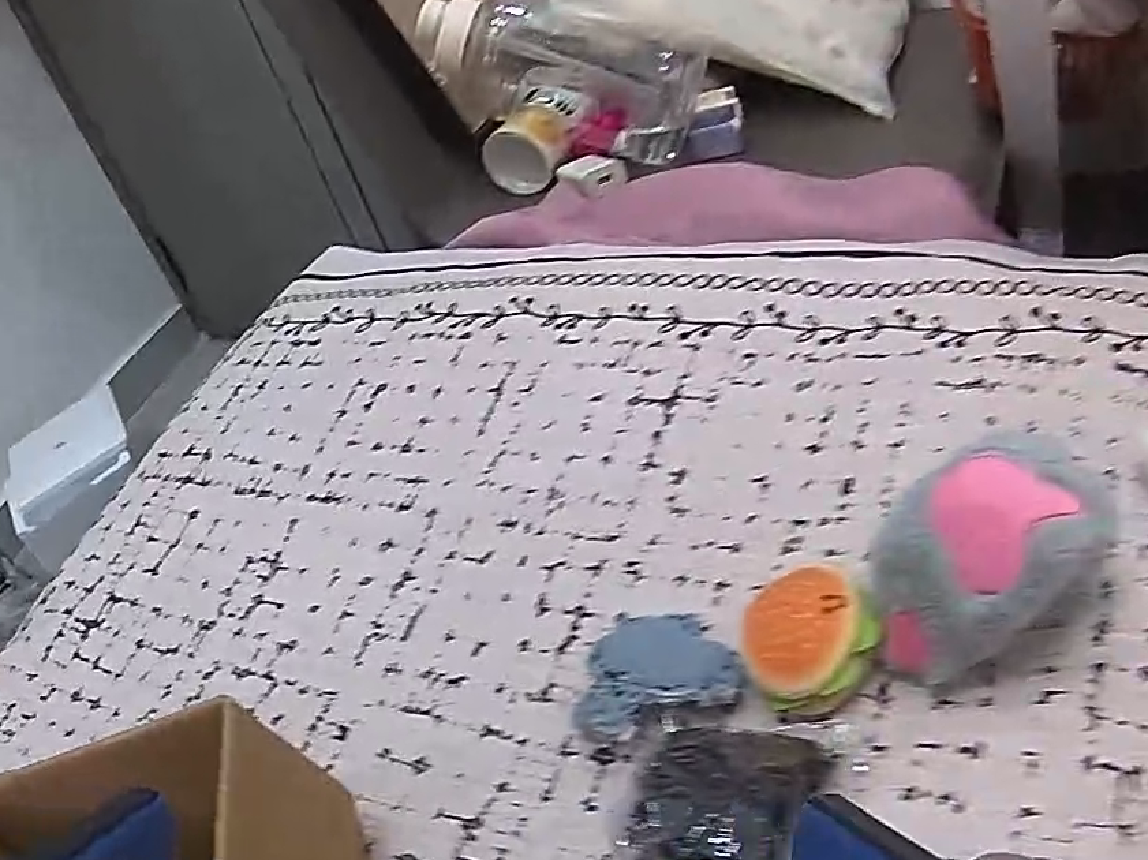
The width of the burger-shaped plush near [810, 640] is 5.3 cm.
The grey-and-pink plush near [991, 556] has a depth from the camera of 30.8 cm.
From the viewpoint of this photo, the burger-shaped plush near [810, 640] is 35.3 cm away.
